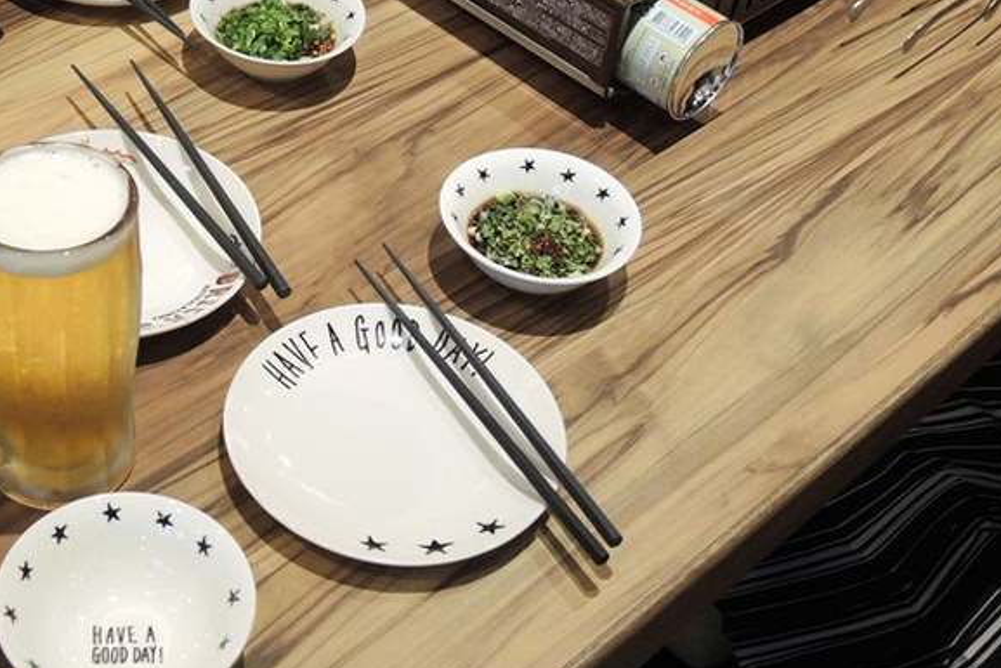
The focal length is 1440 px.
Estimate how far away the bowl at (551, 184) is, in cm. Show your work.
Opposite edges: (439, 221), (642, 221)
Real span ≈ 11.4 cm
Span in the image = 642 - 439 = 203 px
Depth = focal length · real span / span in the image = 1440 · 11.4 / 203 = 80.9 cm
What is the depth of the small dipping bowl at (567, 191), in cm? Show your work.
Opposite edges: (440, 220), (642, 220)
Real span ≈ 11.4 cm
Span in the image = 642 - 440 = 202 px
Depth = focal length · real span / span in the image = 1440 · 11.4 / 202 = 81.3 cm
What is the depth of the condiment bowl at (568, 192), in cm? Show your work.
Opposite edges: (441, 221), (642, 221)
Real span ≈ 11.4 cm
Span in the image = 642 - 441 = 201 px
Depth = focal length · real span / span in the image = 1440 · 11.4 / 201 = 81.7 cm
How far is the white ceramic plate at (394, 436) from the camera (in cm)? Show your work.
Opposite edges: (221, 433), (565, 433)
Real span ≈ 17.2 cm
Span in the image = 565 - 221 = 344 px
Depth = focal length · real span / span in the image = 1440 · 17.2 / 344 = 72.0 cm
